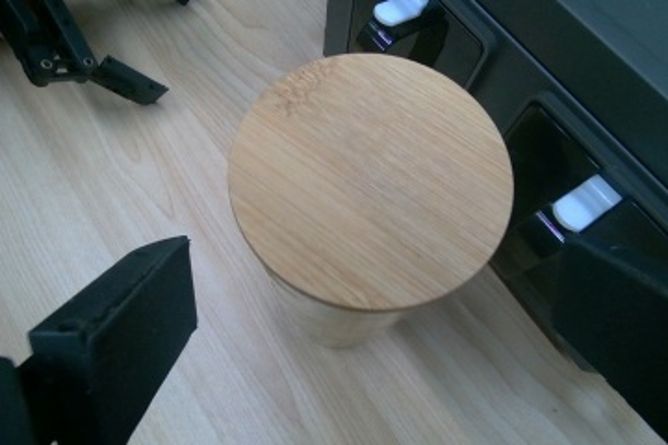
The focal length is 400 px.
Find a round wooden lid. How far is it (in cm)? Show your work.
Position in the image: (372, 180)
Endpoints: (229, 182), (511, 182)
Span in pixels = 511 − 229 = 282 px
Actual span ≈ 6.6 cm
Distance from the camera = focal length × actual span ÷ span in pixels = 400 × 6.6 ÷ 282 = 9.4 cm
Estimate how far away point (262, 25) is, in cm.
31.2
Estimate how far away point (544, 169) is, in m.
0.158
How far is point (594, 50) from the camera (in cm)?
12.4
